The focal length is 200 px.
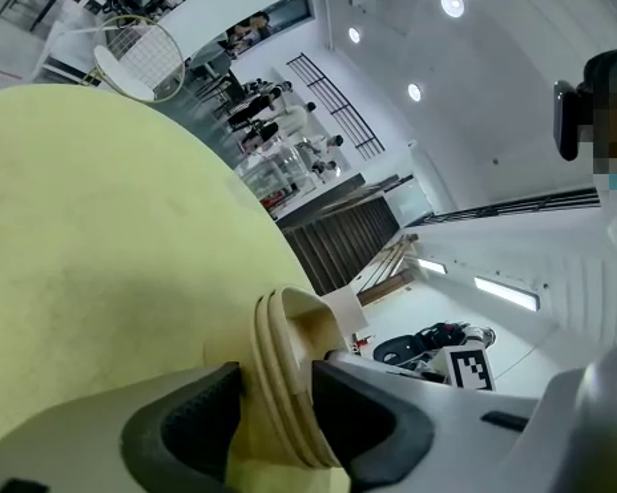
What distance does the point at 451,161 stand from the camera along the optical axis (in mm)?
5339

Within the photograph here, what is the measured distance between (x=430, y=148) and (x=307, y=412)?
7.59m

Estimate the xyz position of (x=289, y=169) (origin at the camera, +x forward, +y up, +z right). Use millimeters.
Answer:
(310, 122, -28)

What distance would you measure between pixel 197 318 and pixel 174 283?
0.097 ft

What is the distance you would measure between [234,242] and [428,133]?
741.0cm

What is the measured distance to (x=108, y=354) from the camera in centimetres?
5.5

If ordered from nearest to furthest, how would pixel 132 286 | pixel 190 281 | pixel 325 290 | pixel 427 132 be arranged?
pixel 132 286 < pixel 190 281 < pixel 325 290 < pixel 427 132

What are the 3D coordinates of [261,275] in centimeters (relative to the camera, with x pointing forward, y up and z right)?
(26.5, -4.0, -6.4)

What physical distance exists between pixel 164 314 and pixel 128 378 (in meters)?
0.04

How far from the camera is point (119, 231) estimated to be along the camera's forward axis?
9.1cm

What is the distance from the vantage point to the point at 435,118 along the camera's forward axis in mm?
5054

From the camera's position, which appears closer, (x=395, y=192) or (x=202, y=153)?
(x=202, y=153)

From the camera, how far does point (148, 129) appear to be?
0.16 metres

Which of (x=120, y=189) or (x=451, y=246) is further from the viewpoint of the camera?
(x=451, y=246)

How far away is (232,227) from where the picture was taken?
25.3 centimetres

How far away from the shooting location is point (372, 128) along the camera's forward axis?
605.3 cm

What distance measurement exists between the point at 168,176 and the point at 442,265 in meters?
4.49

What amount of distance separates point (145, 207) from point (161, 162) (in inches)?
2.98

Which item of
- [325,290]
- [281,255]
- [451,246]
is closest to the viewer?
[281,255]

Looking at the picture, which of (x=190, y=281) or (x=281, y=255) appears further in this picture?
(x=281, y=255)

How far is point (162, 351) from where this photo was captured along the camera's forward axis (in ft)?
0.27

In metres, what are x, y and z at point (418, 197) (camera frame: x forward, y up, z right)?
(6.463, 1.670, 3.672)

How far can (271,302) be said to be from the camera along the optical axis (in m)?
0.11
